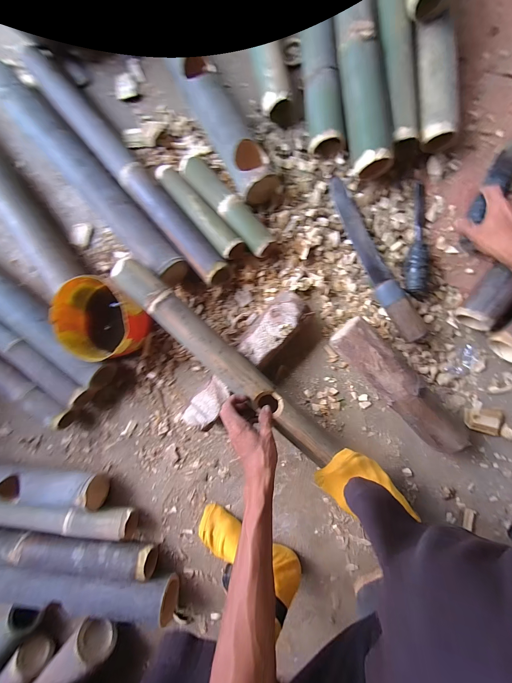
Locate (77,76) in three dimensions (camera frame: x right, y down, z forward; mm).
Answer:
(-365, -541, 532)

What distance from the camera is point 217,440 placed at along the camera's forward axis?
21.25 inches

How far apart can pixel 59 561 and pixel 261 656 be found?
1.668 feet

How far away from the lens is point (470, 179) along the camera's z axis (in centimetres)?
44.4

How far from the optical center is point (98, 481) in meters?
0.548

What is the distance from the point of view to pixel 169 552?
1.824ft

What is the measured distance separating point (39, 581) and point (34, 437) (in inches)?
11.41

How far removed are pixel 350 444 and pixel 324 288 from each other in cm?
29.7

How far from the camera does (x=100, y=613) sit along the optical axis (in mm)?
522

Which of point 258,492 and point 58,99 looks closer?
point 258,492

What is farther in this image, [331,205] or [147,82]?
[147,82]

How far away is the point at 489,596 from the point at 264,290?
455mm

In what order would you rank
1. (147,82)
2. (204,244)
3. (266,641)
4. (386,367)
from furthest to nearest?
(147,82) → (204,244) → (386,367) → (266,641)

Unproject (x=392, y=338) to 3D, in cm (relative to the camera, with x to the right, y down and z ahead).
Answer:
(24.8, -0.6, 47.4)

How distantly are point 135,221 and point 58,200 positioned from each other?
0.740 ft

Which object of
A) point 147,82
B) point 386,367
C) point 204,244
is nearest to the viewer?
point 386,367

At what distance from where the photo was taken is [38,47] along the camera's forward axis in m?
0.518

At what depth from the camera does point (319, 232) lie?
1.530 feet

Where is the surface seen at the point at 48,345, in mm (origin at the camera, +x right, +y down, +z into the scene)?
(-415, 8, 523)

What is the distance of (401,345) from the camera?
0.475m

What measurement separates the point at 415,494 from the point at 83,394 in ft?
2.172

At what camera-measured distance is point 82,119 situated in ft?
1.619

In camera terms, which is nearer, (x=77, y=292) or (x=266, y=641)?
(x=266, y=641)
